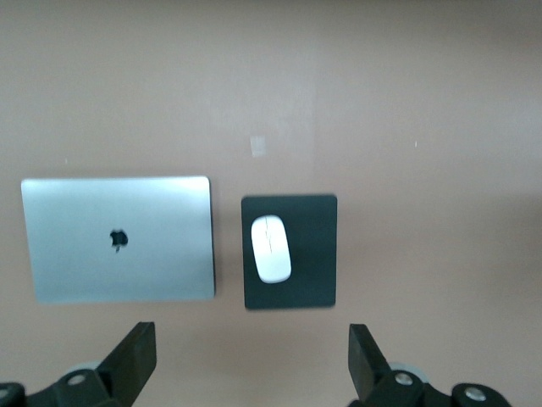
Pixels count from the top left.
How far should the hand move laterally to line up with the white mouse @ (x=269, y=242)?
right 3 millimeters
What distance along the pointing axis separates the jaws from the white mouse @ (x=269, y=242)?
390 millimeters
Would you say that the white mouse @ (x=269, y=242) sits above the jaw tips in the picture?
yes
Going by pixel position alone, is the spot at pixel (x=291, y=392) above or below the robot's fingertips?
below
